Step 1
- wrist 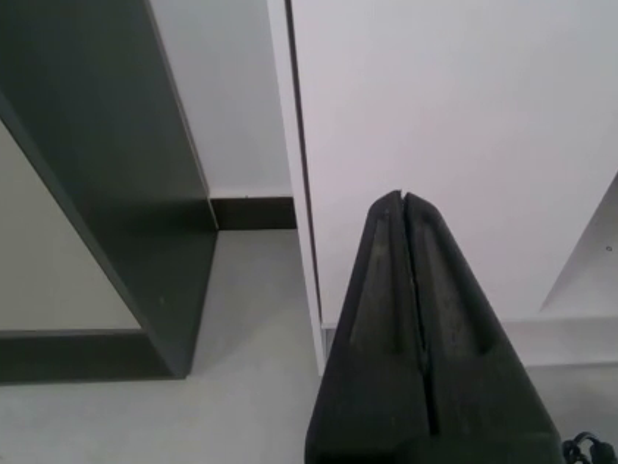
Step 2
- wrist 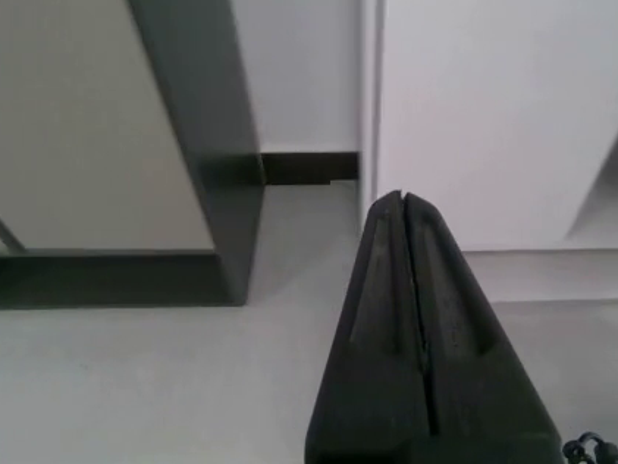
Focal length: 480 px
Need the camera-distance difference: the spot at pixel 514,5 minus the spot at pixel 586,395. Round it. Estimated -23 cm.
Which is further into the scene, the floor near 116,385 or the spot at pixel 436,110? The floor near 116,385 is further.
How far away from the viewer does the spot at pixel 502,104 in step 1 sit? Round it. The depth is 31 cm.
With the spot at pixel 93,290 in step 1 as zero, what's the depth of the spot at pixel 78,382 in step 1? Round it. 17 cm more distance.
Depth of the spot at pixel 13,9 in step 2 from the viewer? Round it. Looks like 40 cm.
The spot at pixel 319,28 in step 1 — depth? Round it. The depth is 28 cm.
